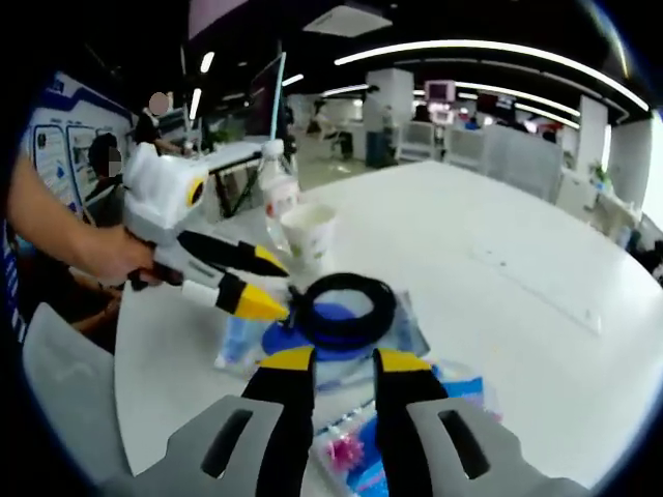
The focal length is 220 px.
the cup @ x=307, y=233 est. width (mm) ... 60
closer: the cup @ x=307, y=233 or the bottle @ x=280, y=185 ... cup
